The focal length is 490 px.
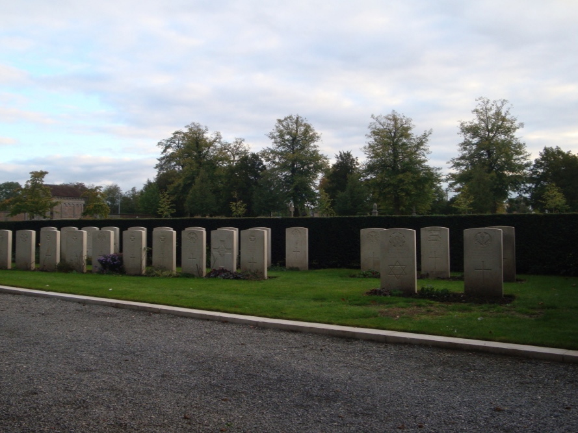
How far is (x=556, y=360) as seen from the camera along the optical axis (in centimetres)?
580

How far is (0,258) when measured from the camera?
1882 centimetres

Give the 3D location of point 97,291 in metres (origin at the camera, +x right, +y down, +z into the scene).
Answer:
(-4.61, 1.80, 11.69)

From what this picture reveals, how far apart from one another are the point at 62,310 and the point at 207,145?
5287 centimetres

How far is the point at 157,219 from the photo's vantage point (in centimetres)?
2265

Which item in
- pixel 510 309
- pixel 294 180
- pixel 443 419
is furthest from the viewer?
pixel 294 180

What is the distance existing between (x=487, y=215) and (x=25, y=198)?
3858 cm

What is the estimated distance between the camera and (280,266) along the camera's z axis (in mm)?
18857

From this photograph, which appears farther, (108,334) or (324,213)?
(324,213)

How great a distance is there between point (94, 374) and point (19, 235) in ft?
51.6

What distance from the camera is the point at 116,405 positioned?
4.38 metres

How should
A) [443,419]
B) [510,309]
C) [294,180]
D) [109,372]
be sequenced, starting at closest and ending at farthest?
[443,419], [109,372], [510,309], [294,180]

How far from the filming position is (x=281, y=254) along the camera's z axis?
66.2 feet

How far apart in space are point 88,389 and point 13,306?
641cm

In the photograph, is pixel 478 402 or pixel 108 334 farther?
pixel 108 334

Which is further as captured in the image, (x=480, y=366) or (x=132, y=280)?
(x=132, y=280)

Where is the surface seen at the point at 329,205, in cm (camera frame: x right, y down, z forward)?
(450, -124, 5483)

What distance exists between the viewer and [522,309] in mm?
8670

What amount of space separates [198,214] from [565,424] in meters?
54.4

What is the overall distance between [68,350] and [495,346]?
216 inches

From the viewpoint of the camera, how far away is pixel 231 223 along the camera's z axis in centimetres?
2167

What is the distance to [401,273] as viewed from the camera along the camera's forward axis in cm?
1055

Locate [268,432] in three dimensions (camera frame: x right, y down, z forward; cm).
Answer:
(-16, 169, 382)
